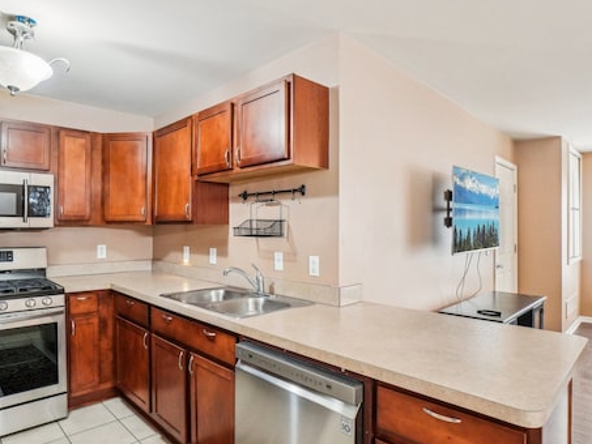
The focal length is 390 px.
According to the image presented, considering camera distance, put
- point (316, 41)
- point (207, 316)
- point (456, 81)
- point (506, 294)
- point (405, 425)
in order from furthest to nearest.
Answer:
point (506, 294), point (456, 81), point (316, 41), point (207, 316), point (405, 425)

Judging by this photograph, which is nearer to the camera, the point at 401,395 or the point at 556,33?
the point at 401,395

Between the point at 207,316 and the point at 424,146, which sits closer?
the point at 207,316

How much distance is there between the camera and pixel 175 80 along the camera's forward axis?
2.92 meters

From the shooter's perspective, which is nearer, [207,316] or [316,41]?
[207,316]

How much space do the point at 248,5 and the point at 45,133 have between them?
2.03 metres

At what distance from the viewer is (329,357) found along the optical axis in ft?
4.71

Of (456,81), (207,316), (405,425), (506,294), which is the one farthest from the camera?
(506,294)

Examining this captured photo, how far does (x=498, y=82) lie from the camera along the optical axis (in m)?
3.15

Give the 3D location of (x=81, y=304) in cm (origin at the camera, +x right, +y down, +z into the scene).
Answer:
(-159, 61, 271)

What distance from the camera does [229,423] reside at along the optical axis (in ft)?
6.08

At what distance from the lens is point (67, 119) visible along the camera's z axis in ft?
10.9

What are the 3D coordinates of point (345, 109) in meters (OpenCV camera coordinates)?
(0.28, -0.65, 2.29)

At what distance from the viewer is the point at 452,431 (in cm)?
117

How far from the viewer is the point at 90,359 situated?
2765 millimetres

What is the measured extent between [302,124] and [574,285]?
5293 millimetres

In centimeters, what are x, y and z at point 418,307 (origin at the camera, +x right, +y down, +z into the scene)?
(91, 65, 302)

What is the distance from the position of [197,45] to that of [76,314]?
2.05 metres

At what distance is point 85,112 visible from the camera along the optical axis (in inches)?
136

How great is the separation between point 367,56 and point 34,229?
2.89m

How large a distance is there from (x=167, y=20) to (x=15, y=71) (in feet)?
2.74

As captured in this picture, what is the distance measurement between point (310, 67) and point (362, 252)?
117 cm

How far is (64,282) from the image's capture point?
9.51 ft
